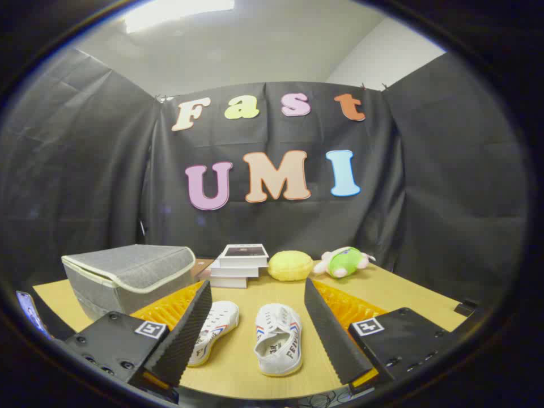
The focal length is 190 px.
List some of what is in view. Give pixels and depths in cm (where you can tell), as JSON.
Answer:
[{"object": "grey storage box", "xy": [132, 275]}, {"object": "wooden table", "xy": [404, 289], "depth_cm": 44.1}, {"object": "yellow round plush", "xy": [290, 265], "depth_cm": 62.8}]

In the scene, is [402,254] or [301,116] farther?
[301,116]

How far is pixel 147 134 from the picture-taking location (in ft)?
3.874

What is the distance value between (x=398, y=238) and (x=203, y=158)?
1.418 metres

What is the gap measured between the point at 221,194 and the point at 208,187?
11.2 cm

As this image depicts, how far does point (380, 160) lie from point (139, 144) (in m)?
1.725

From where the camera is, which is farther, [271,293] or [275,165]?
[275,165]

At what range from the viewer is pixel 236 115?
1206 mm

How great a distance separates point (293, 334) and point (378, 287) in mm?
431

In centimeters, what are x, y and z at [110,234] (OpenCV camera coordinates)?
(-101.9, 20.9, 83.4)

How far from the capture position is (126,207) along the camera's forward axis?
1.010 metres

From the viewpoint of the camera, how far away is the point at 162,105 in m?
1.279

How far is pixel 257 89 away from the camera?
1205mm

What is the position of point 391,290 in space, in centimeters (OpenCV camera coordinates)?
(40.5, 32.1, 45.8)

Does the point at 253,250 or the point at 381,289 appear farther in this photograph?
the point at 253,250

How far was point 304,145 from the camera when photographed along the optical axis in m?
1.127

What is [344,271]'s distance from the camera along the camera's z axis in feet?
1.862

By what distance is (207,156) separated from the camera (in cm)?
120.2
